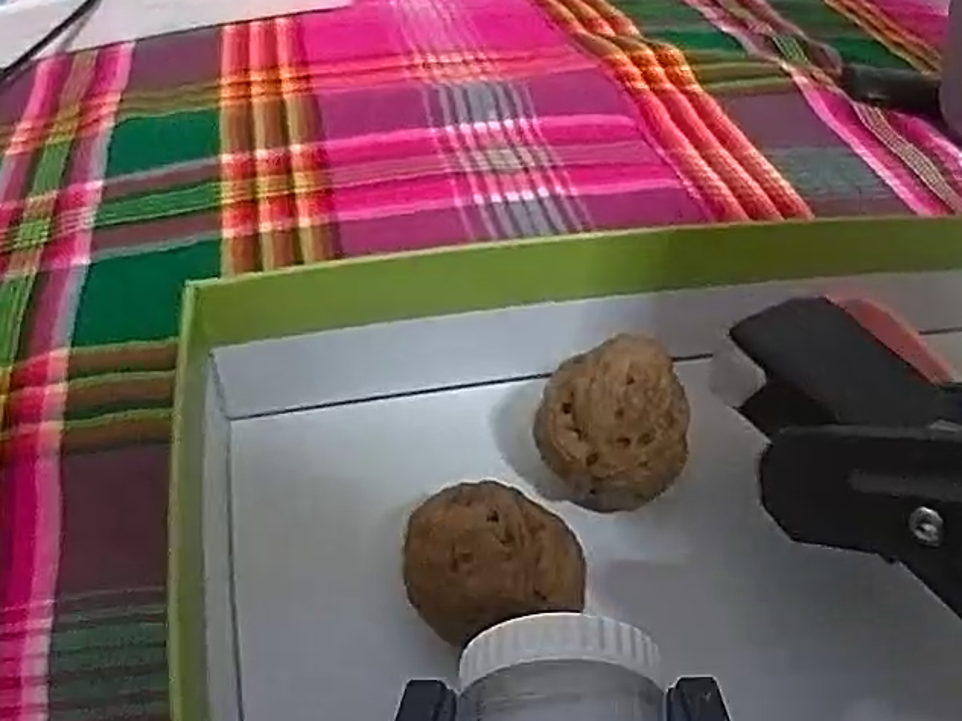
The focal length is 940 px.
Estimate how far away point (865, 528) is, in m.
0.131
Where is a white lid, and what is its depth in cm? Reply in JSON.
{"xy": [562, 641], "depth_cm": 11.1}
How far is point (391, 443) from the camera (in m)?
0.177
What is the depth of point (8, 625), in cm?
14.5
